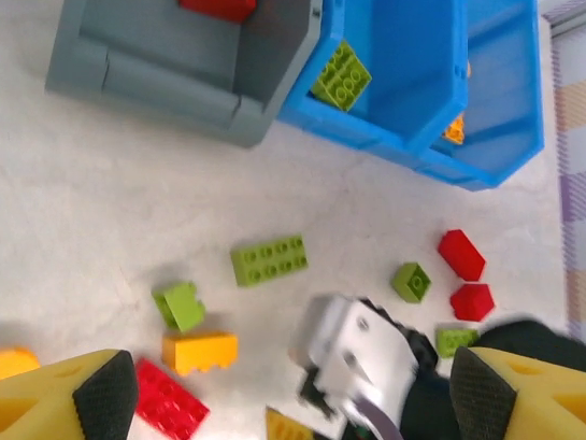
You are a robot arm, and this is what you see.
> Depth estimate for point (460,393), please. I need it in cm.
9
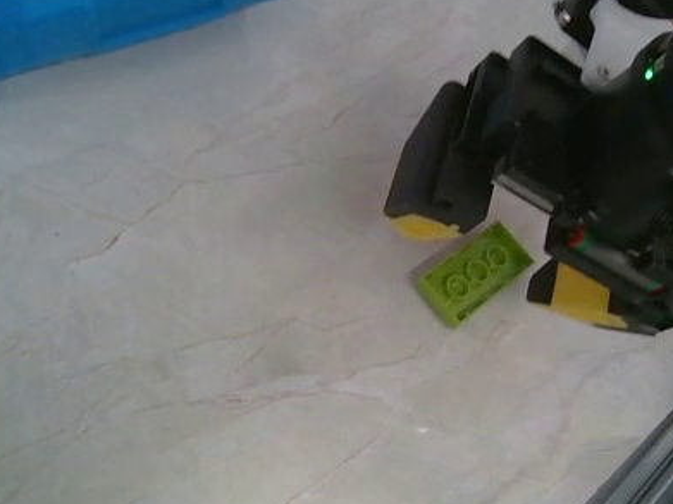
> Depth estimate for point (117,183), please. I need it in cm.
33
